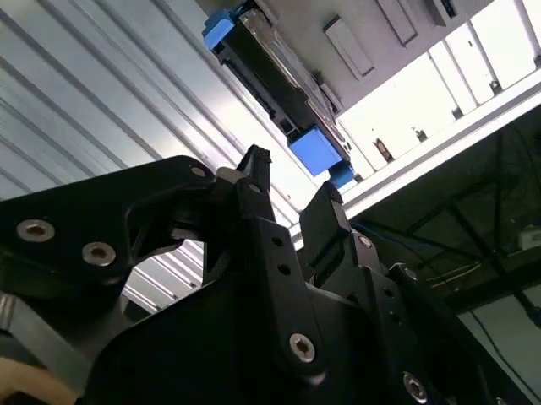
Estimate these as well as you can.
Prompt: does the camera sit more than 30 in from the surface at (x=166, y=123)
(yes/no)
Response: No.

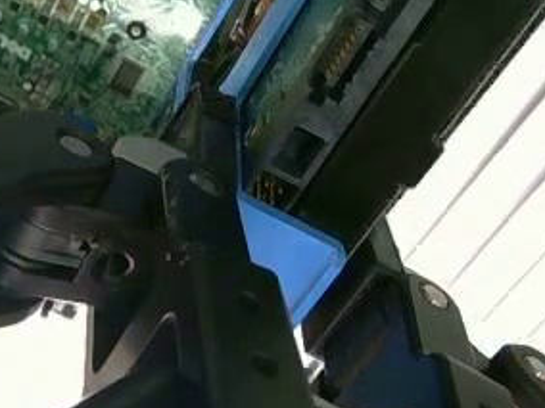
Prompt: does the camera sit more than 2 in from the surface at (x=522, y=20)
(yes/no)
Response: Yes.

